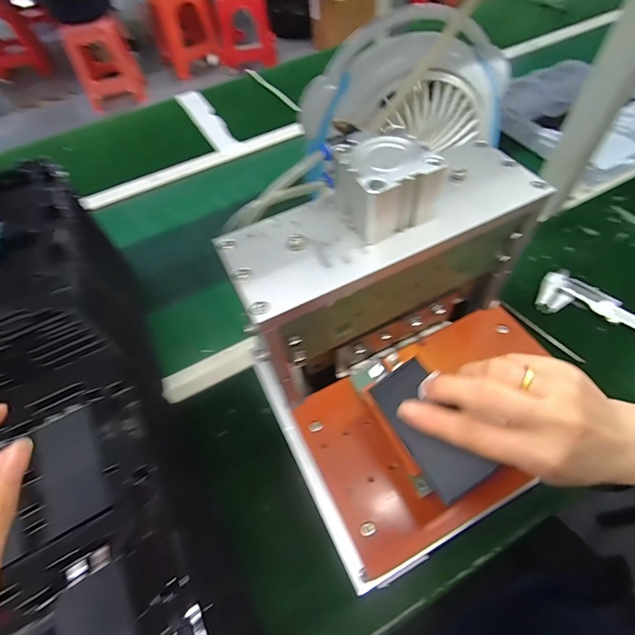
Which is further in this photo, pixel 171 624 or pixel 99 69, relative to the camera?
pixel 99 69

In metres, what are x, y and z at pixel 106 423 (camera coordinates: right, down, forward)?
(-0.163, 0.081, 0.284)

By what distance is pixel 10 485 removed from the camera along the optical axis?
0.521ft

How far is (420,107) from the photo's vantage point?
1.364 ft

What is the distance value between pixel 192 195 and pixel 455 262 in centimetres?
51.8

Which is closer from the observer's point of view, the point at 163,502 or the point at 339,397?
the point at 163,502

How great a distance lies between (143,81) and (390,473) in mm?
2817

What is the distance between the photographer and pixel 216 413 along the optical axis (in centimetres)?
43.1

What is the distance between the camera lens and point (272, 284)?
0.753 feet

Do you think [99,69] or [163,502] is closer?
[163,502]

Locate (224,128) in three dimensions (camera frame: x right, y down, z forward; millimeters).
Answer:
(-201, -409, 796)

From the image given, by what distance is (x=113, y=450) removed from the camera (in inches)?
10.49

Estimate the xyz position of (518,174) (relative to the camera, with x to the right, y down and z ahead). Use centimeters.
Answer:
(14.6, -10.4, 26.8)

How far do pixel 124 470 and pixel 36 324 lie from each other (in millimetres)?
145

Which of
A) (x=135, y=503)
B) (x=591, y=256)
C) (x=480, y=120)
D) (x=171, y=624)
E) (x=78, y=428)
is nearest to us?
(x=171, y=624)

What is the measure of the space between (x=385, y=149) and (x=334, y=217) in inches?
2.10

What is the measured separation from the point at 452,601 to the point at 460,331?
310mm

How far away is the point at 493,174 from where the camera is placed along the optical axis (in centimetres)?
27.1

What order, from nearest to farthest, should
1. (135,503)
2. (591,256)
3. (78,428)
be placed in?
(135,503)
(78,428)
(591,256)

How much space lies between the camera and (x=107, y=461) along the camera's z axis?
0.867 feet

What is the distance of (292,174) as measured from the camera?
25.7cm

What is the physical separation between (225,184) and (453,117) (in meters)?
0.394

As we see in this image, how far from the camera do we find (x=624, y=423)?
229 millimetres
